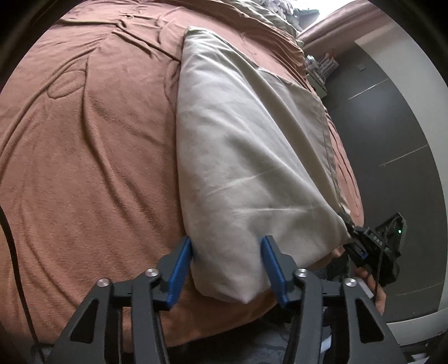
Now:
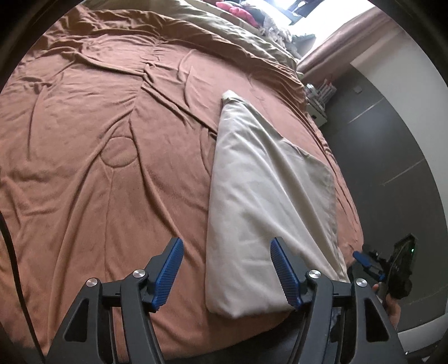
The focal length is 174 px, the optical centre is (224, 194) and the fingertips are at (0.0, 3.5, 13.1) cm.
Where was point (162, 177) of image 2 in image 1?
[105, 103]
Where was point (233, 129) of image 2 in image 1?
[197, 51]
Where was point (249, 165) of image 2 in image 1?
[223, 85]
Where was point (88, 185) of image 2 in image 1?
[25, 120]
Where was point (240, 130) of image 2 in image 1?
[207, 52]
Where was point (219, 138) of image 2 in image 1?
[183, 64]
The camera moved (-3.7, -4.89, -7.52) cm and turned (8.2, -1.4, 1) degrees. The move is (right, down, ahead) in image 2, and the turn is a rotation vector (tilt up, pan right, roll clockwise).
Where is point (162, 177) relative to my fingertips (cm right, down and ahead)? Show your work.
In image 1: (105, 103)
Lens distortion: too large to triangulate
Depth ~ 21.4 cm
Right of the camera ~ -8.0 cm
Down from the camera ~ -2.2 cm
Offset = (right, down, depth) - fingertips = (-8.0, -2.2, 21.4) - (0.0, 3.5, 13.1) = (-8.0, -5.7, 8.3) cm
Would closing now pinch that exact spot? no
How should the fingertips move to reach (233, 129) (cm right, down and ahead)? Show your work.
In image 1: (197, 51)
Lens distortion: too large to triangulate
Depth ~ 28.0 cm
Right of the camera ~ 1.6 cm
Down from the camera ~ -11.0 cm
Offset = (right, down, depth) - fingertips = (1.6, -11.0, 28.0) - (0.0, 3.5, 13.1) = (1.6, -14.5, 14.9) cm
Would closing now pinch that exact spot? no
